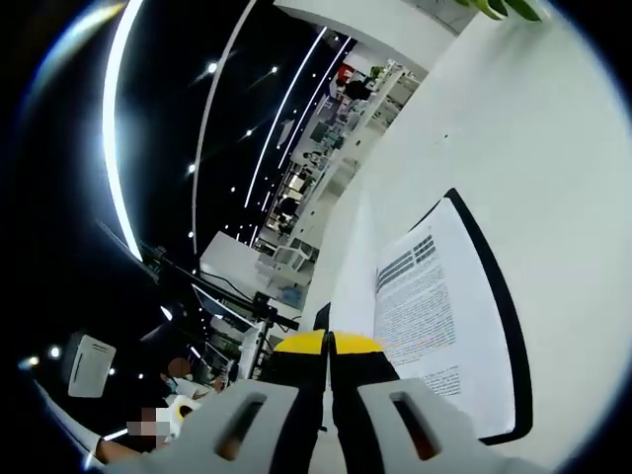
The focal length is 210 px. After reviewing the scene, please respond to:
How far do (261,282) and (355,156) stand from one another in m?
3.268

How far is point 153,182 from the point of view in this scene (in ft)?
7.148

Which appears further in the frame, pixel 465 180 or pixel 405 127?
pixel 405 127

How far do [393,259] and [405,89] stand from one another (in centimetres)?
478.1

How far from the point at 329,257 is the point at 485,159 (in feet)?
2.076

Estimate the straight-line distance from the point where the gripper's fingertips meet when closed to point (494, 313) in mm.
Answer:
146

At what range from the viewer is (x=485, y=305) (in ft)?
0.463

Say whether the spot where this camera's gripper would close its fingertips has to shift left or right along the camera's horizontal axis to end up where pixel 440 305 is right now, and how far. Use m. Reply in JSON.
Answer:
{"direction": "right", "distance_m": 0.126}

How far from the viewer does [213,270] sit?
4.198 metres

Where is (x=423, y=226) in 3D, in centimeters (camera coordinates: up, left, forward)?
(2.3, -15.4, 30.0)

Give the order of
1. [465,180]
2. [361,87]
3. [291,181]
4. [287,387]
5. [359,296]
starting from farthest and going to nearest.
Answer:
1. [291,181]
2. [361,87]
3. [359,296]
4. [465,180]
5. [287,387]

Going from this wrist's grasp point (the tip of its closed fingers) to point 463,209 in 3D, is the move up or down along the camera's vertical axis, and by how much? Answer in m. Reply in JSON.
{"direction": "up", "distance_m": 0.104}

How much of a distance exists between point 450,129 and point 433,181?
0.138 meters

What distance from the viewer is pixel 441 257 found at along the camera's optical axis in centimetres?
23.5

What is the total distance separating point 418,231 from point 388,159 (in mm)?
440

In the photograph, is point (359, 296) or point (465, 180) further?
point (359, 296)

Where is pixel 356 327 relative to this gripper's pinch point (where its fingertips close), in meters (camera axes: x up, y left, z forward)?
(-0.093, -0.055, 0.225)

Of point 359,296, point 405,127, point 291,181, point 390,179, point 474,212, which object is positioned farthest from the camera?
point 291,181

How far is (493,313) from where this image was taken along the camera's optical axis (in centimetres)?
13.1

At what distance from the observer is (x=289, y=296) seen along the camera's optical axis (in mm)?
3871

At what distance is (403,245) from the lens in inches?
12.98

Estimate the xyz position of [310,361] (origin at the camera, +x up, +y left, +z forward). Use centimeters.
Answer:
(-5.0, 0.6, 7.7)

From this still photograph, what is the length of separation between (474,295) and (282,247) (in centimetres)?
334.8

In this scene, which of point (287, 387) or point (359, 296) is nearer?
point (287, 387)

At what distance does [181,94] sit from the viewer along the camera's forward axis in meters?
1.724

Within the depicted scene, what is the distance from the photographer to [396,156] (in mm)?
589

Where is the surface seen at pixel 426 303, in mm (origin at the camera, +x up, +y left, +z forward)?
(-75, -122, 222)
